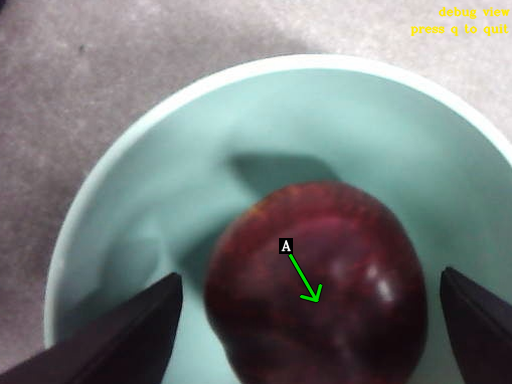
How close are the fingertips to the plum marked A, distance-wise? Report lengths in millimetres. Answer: 18 millimeters
